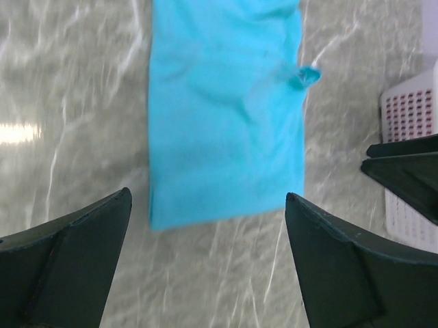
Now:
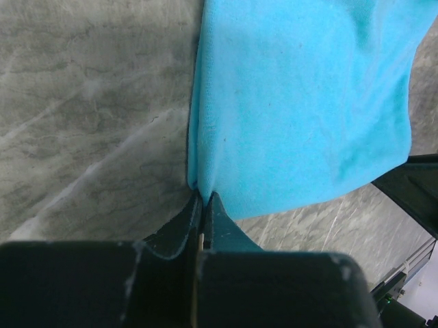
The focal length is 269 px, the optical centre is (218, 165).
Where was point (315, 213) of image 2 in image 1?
[258, 228]
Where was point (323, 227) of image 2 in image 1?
[269, 239]
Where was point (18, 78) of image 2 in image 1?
[77, 163]
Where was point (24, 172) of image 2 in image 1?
[78, 200]
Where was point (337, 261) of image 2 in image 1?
on the gripper
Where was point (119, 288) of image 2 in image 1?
on the gripper
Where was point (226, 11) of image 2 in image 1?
[162, 123]
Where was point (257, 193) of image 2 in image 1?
[197, 209]
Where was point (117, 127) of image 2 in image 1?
[116, 179]
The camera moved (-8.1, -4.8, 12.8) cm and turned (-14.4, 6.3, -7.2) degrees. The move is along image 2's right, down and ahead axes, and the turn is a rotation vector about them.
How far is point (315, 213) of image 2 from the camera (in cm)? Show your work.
Same point in image 1: (258, 228)
Lens distortion: small
With the camera's turn undone = (258, 228) rotated by (14.4, -6.3, 7.2) degrees = (224, 162)
Parallax in x = 224 - 315 = -91 px
Pixels from centre = 224 - 218 = 6 px
Depth = (focal length × move right - pixels from centre × move ahead) / parallax = (269 × (-8.1) - 6 × 12.8) / (-91) = (-2178.9 - 76.8) / (-91) = -2255.7 / (-91) = 24.8 cm
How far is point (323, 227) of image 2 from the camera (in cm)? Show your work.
Same point in image 1: (269, 239)
Lens distortion: small
With the camera's turn undone = (269, 239) rotated by (14.4, -6.3, 7.2) degrees = (232, 173)
Parallax in x = 232 - 323 = -91 px
Pixels from centre = 232 - 218 = 14 px
Depth = (focal length × move right - pixels from centre × move ahead) / parallax = (269 × (-8.1) - 14 × 12.8) / (-91) = (-2178.9 - 179.2) / (-91) = -2358.1 / (-91) = 25.9 cm
